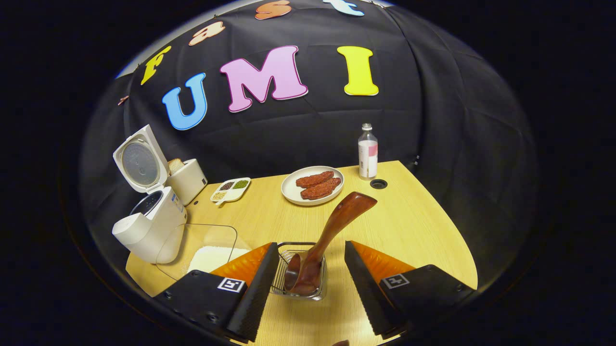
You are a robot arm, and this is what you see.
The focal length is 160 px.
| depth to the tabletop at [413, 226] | 10.1 inches |
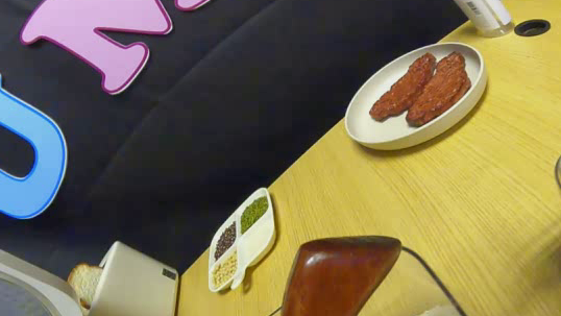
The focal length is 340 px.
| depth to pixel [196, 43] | 21.3 inches |
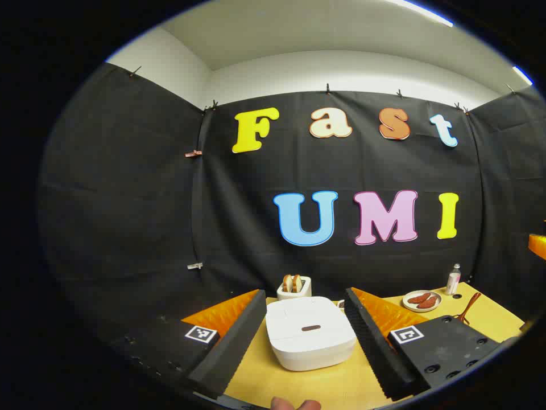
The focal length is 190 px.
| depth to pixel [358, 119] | 34.3 inches |
